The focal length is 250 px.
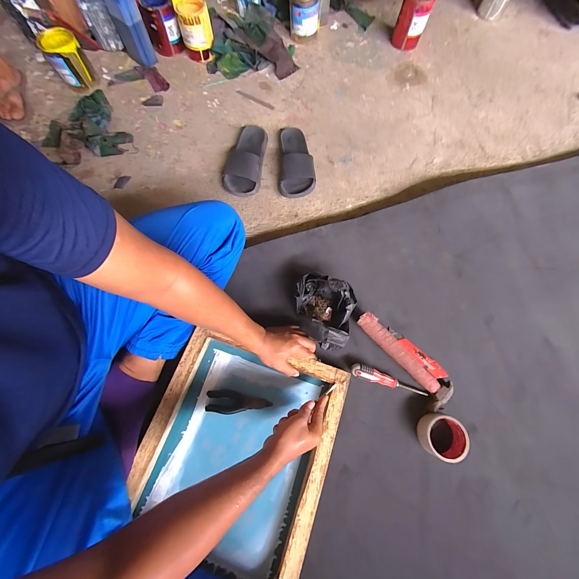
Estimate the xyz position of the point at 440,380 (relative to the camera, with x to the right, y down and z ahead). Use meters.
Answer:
(0.352, 0.213, 0.593)

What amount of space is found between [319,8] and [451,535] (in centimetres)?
163.6

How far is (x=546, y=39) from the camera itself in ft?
3.293

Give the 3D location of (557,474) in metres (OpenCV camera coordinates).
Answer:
(0.562, 0.388, 0.533)

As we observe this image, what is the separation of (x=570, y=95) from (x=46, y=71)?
1814 millimetres

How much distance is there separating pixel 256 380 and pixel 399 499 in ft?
1.280

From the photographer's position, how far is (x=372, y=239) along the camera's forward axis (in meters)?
0.725

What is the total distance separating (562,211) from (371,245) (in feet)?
1.987

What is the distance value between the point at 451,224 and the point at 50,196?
83.6 centimetres

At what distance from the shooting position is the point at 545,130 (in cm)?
88.0

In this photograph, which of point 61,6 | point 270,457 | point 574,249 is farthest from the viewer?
point 61,6

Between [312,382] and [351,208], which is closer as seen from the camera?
[312,382]

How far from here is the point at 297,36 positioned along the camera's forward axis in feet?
3.280

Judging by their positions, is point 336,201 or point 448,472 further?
point 336,201

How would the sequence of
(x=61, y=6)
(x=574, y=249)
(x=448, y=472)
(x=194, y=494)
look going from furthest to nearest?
(x=61, y=6)
(x=574, y=249)
(x=448, y=472)
(x=194, y=494)

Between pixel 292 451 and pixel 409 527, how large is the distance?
32.4 centimetres

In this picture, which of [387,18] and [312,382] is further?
[387,18]

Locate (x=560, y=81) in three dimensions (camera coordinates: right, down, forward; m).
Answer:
(0.999, -0.769, 0.938)

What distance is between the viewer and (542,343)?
0.636 metres

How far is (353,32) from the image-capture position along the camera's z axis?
1.051 meters

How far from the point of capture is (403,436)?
57.3 centimetres

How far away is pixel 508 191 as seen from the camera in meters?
0.756

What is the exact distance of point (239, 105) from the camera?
0.909 metres
